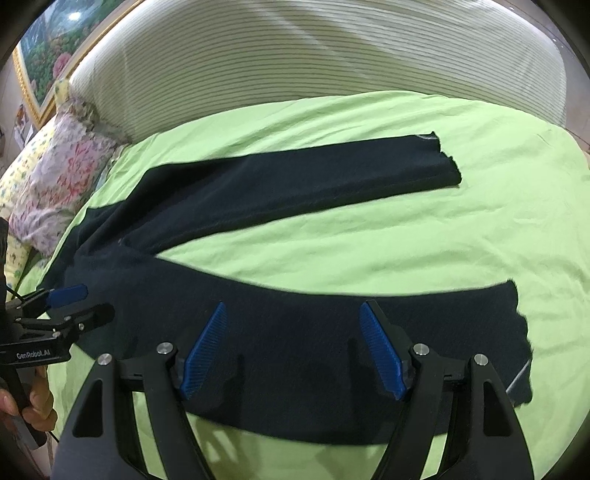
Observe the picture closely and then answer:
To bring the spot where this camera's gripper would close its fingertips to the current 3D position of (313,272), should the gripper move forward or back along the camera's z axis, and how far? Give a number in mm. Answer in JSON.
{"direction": "forward", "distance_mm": 55}

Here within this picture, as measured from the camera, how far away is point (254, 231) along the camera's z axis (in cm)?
22.4

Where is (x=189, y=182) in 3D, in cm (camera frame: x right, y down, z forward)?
(-13.4, -8.1, 26.9)

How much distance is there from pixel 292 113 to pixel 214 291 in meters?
0.281

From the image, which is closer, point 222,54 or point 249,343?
point 249,343

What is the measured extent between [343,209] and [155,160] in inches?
14.46

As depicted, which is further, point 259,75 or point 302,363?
point 259,75

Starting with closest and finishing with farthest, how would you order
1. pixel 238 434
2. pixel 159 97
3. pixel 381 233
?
1. pixel 238 434
2. pixel 381 233
3. pixel 159 97

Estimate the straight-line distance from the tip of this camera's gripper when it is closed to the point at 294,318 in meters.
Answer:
0.032

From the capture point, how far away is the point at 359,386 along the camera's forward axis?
121 millimetres

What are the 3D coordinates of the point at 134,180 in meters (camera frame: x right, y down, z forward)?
(-0.305, -0.124, 0.351)

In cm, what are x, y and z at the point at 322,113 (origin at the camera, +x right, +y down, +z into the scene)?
(4.4, -19.4, 29.9)

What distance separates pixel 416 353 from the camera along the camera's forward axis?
6.8 centimetres

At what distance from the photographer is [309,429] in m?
0.111

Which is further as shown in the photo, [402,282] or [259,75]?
[259,75]

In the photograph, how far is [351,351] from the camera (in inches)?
5.34

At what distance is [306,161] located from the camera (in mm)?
249

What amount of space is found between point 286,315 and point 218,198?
0.516 feet

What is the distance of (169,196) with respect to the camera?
0.268 m

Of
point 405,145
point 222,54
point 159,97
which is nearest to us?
point 405,145

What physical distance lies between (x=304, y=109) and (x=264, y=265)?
25.1cm

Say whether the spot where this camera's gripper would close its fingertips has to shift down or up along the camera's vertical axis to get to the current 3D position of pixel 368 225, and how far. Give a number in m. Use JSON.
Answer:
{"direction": "up", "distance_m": 0.053}

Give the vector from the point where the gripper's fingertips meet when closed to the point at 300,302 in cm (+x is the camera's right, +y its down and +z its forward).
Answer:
(0.5, 0.6, 3.4)

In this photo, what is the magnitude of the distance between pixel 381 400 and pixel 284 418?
0.064 meters

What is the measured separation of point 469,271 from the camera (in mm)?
141

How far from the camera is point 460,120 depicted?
0.242 metres

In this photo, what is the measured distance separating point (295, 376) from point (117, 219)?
1.035 feet
